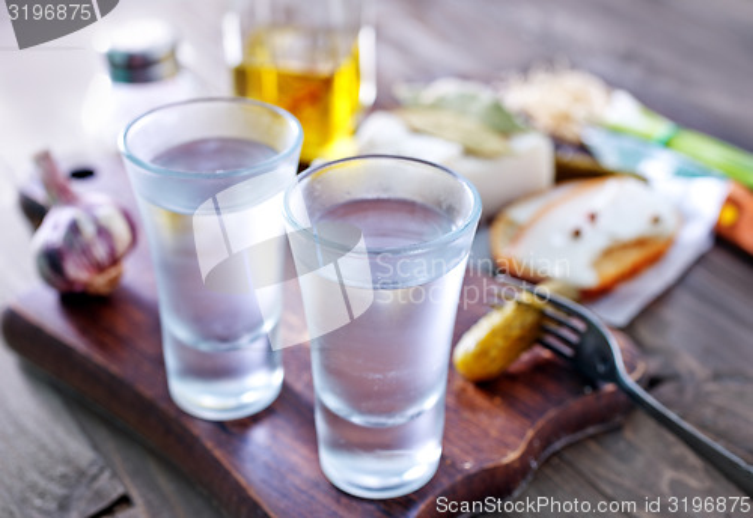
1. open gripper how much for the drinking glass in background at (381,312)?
0.040 meters
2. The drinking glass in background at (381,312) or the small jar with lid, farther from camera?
the small jar with lid
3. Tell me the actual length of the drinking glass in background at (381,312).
0.092 meters
